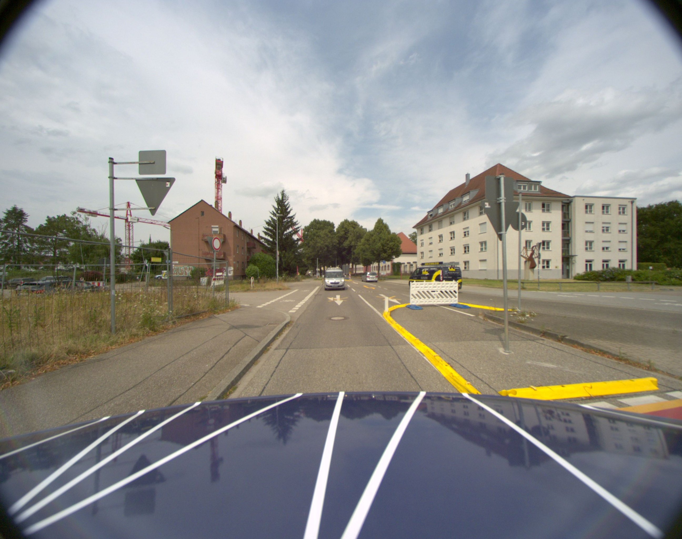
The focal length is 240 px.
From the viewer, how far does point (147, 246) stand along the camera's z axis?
6326cm

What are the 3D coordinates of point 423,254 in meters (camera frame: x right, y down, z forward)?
(18.19, -3.97, 53.57)

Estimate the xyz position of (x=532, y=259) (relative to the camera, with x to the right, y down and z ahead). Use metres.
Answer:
(23.69, -1.62, 29.83)

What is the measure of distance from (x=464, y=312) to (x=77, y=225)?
63.0 m

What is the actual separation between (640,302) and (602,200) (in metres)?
35.1

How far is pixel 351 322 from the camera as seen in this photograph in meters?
7.95

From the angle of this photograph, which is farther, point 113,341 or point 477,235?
point 477,235

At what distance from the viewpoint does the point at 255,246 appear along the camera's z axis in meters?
49.9

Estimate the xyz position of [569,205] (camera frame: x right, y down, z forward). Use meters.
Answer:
(33.60, -9.81, 35.41)

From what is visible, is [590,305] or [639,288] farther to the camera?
[639,288]

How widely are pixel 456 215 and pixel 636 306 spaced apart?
33195 mm

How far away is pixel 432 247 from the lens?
49.4 metres

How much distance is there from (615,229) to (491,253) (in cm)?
2009

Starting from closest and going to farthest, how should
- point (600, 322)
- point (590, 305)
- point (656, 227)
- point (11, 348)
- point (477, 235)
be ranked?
point (11, 348) → point (600, 322) → point (590, 305) → point (477, 235) → point (656, 227)

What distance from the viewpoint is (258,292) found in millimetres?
20535

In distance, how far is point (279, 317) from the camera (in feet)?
29.3

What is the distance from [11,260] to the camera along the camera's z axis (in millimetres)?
61751

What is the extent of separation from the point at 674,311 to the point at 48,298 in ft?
69.5

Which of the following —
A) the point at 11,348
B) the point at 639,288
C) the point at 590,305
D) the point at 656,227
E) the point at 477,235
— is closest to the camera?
the point at 11,348

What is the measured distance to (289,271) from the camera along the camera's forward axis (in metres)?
47.0

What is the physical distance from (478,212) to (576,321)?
3311 cm

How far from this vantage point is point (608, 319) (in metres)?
8.08

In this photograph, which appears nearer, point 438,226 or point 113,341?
point 113,341
